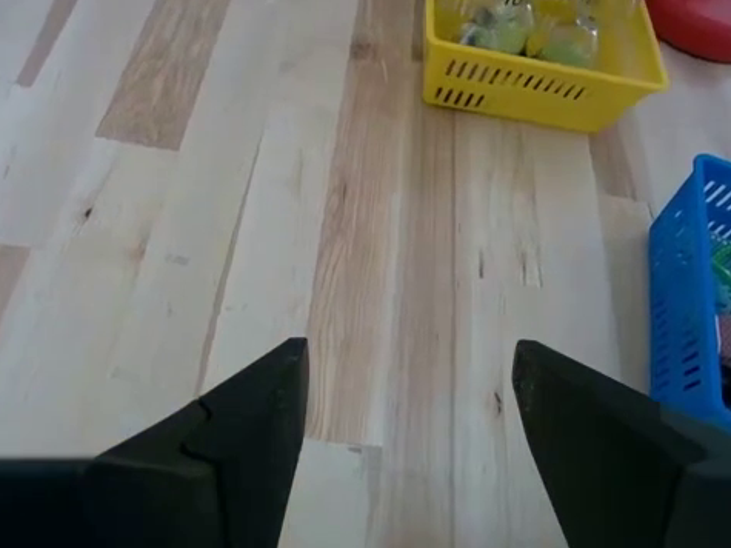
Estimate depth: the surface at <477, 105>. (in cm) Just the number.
33.2

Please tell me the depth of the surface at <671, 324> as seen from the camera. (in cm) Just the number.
26.0

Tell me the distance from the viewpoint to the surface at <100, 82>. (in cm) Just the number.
29.4

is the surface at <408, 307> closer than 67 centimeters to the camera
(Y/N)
Y

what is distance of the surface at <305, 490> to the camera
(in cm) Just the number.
21.9

